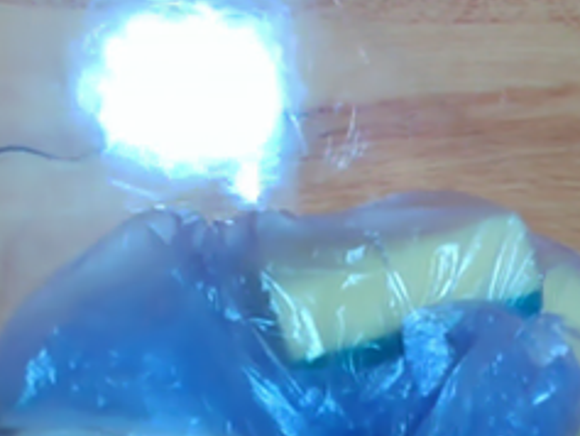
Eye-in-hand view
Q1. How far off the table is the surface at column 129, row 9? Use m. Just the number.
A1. 0.000

